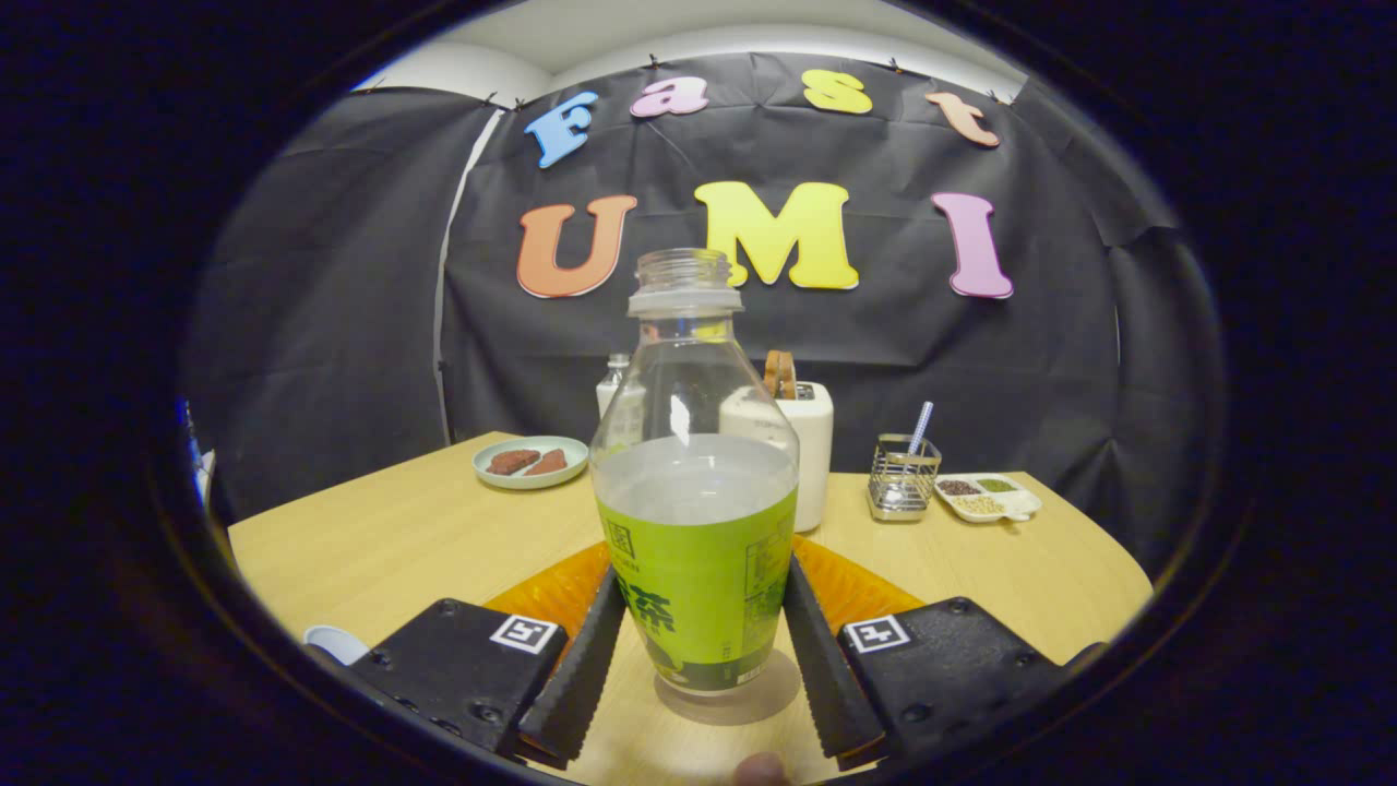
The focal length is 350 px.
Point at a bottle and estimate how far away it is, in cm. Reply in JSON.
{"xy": [695, 476], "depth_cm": 9.4}
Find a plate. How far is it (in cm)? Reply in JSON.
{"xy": [516, 481], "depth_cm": 44.6}
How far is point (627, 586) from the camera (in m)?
0.11
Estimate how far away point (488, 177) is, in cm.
67.5
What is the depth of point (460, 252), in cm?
70.8
